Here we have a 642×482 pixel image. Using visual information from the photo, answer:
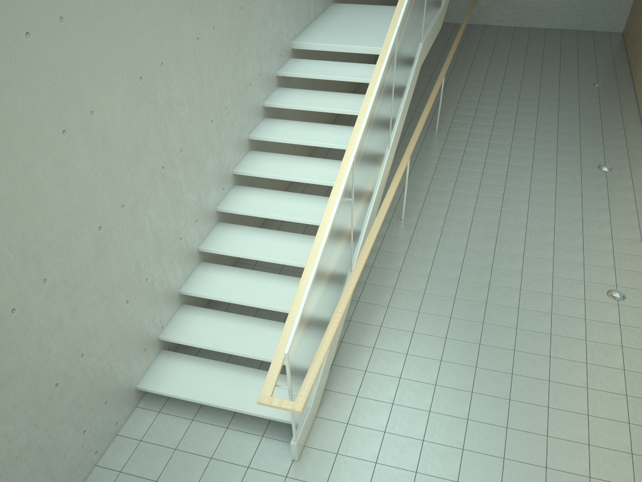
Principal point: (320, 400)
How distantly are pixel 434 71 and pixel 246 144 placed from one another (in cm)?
625

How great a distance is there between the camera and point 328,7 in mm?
7305

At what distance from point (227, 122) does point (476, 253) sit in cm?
302

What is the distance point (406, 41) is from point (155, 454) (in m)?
4.53

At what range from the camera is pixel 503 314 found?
5.40 meters

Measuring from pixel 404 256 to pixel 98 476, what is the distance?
4.00 meters

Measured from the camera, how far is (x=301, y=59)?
6.35 meters

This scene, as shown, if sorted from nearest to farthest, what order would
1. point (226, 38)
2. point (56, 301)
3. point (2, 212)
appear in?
point (2, 212)
point (56, 301)
point (226, 38)

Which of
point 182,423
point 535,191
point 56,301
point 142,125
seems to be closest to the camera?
point 56,301

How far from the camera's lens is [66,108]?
3.26 metres

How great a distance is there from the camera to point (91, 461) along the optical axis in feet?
13.9

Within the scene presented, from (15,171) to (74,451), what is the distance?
1.96 m

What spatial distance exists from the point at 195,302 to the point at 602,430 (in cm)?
392

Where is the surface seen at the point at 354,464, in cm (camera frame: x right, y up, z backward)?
(27, -51, -425)

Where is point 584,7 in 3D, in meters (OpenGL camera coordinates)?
(5.52, 8.24, -11.17)

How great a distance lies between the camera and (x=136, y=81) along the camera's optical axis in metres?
3.83

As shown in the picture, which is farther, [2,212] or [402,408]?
[402,408]

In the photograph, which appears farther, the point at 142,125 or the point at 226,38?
the point at 226,38

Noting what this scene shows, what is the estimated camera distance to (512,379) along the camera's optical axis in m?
4.81

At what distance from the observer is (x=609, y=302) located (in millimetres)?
5485

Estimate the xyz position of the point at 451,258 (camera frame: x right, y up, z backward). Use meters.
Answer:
(1.49, 1.62, -6.06)

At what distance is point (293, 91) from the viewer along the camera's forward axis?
6.12m

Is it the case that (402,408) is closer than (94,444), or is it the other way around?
(94,444)
